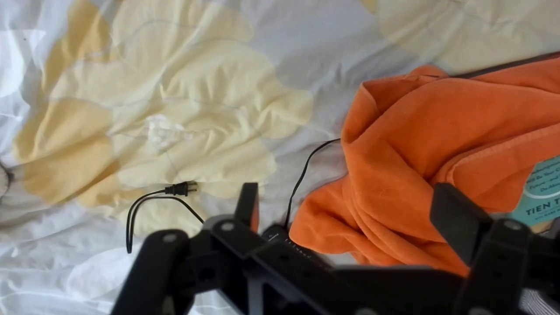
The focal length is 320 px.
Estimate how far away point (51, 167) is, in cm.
50.2
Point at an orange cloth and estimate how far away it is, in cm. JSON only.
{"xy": [438, 128], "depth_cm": 47.2}
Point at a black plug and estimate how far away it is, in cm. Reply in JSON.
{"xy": [185, 187], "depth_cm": 53.9}
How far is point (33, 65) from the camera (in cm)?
43.0
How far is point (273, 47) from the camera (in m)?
0.440
